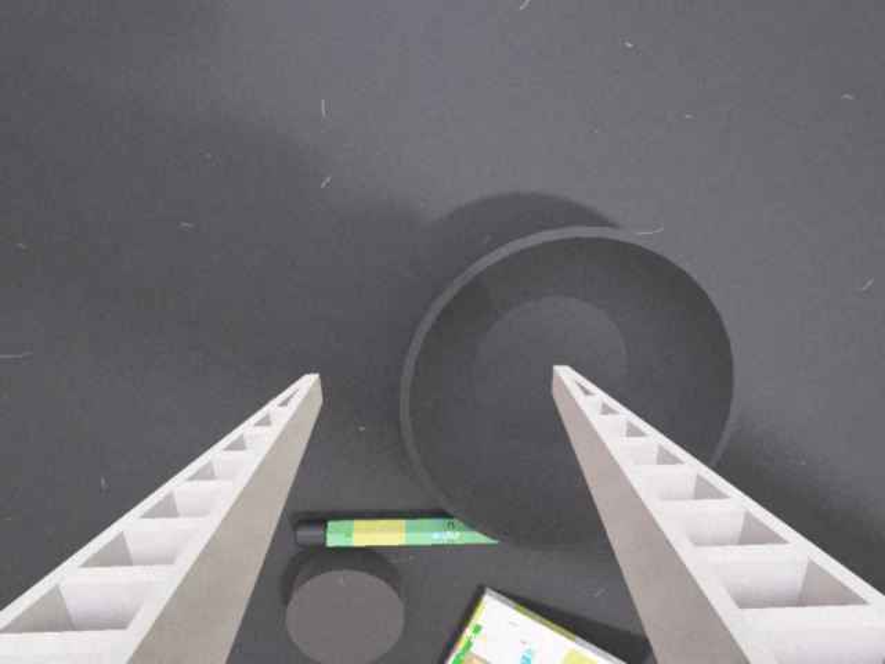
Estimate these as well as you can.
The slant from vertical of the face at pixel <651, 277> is 33°.
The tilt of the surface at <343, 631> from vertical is 90°.
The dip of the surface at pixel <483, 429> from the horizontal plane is 34°.
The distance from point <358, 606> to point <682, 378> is 6 inches.
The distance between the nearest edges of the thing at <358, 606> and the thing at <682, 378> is 2 inches.
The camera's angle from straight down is 15°.
